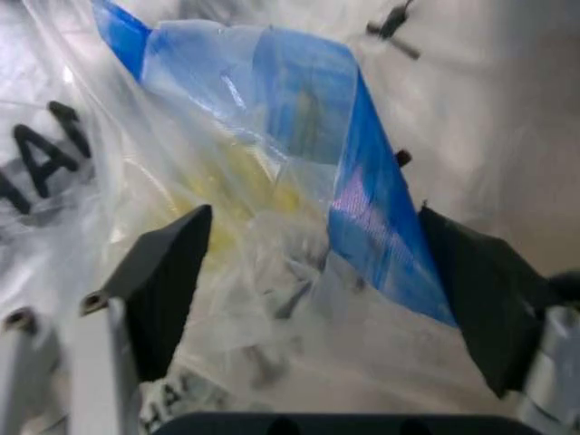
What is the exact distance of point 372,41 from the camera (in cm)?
24.5

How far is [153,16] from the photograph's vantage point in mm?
184

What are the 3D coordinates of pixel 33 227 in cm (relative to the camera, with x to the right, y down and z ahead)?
(-14.2, 0.3, 16.4)

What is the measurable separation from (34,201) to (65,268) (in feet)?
0.11

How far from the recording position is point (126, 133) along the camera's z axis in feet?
0.60

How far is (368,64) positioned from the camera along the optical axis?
0.814 ft

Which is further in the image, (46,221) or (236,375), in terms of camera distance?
(236,375)

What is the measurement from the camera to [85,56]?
0.17 metres

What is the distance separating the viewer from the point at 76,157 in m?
0.17

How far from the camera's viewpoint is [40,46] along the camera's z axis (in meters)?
0.16

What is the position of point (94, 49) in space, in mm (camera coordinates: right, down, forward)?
(-113, -75, 172)

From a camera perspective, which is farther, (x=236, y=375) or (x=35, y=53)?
(x=236, y=375)

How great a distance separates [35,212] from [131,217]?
0.05 m

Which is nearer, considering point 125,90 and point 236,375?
point 125,90

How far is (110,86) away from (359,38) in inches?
7.28

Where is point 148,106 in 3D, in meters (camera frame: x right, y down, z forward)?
(-0.088, -0.054, 0.187)

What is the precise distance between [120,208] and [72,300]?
4.9 cm

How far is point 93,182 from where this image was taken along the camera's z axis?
177mm

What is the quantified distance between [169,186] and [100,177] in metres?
0.04

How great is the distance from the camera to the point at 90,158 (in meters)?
0.17

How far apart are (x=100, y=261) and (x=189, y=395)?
9.5 centimetres
